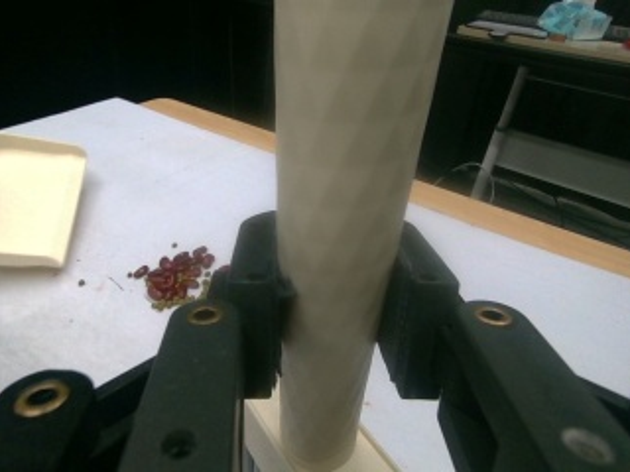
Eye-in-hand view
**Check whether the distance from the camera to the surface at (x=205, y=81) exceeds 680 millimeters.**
yep

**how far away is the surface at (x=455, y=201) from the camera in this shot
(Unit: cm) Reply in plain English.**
The surface at (x=455, y=201) appears at a camera distance of 54.2 centimeters.

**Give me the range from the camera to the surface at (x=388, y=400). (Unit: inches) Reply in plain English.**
In camera coordinates, the surface at (x=388, y=400) has a depth of 11.3 inches.

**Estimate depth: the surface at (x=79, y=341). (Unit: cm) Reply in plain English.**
Seen from the camera, the surface at (x=79, y=341) lies at a depth of 29.0 centimeters.

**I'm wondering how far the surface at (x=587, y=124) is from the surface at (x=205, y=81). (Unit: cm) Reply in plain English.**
The segment joining the surface at (x=205, y=81) and the surface at (x=587, y=124) has a length of 136.7 centimeters.

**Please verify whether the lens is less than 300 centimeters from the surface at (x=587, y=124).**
yep

